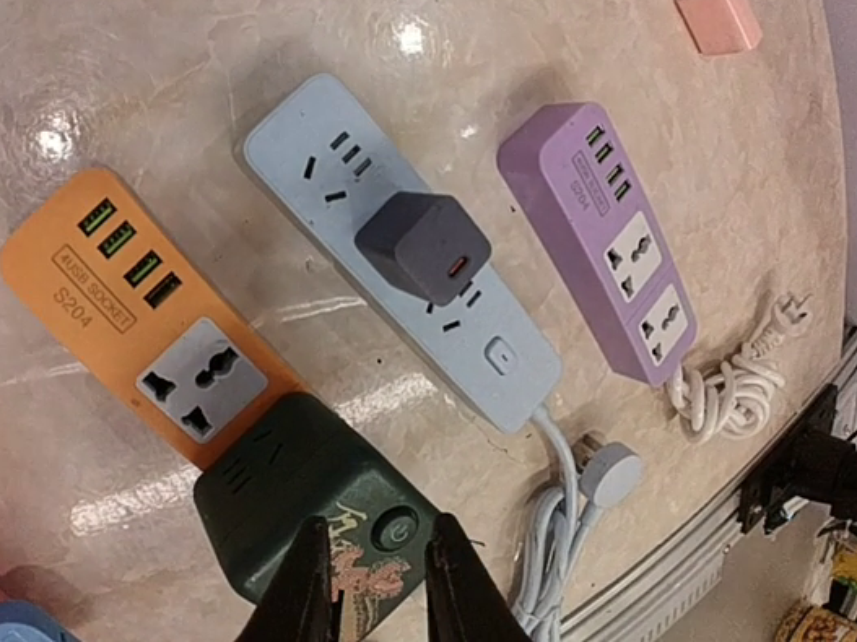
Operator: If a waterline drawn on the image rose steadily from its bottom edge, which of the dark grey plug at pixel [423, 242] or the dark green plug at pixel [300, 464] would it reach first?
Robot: the dark green plug
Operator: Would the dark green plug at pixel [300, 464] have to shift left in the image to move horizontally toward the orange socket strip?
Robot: yes
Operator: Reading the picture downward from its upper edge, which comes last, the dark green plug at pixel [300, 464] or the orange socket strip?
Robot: the dark green plug
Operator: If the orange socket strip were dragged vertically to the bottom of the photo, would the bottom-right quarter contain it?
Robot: no
